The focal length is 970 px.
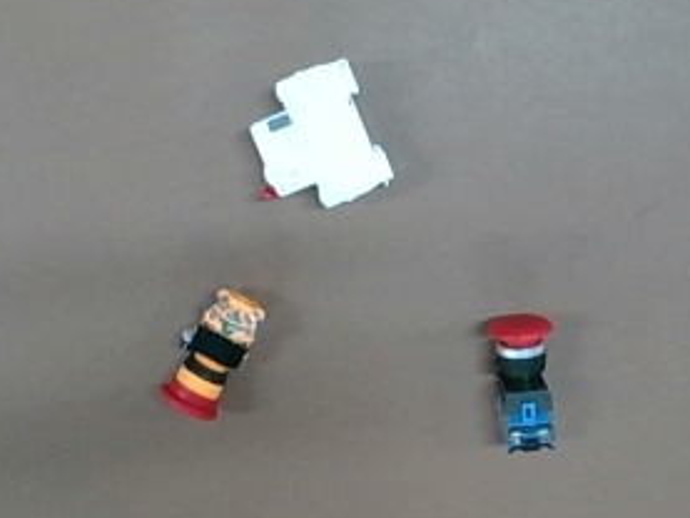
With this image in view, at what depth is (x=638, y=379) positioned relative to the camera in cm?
59.8

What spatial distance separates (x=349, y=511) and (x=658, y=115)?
312 mm

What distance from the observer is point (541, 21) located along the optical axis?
0.570m

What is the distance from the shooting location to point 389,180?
1.815 feet

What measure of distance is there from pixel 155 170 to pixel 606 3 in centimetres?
28.6

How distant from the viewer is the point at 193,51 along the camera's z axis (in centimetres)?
58.0

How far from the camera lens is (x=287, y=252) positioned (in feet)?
1.951

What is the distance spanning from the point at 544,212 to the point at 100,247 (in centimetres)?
27.3

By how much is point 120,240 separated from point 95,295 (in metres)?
0.038

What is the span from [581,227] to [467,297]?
81 mm

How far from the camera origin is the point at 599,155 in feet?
1.901

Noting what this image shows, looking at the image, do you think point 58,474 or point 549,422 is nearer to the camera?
point 549,422

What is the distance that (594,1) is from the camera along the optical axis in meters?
0.567

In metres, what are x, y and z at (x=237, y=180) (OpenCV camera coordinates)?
(-0.065, -0.047, 0.590)

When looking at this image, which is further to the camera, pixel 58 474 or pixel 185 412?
pixel 58 474

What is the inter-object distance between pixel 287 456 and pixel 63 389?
149 millimetres

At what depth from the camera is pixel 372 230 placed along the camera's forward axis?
0.591m

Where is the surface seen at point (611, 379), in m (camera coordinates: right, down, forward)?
(0.166, 0.076, 0.599)

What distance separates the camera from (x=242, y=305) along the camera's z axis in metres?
0.575

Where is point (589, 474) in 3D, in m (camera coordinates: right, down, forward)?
(0.155, 0.137, 0.608)
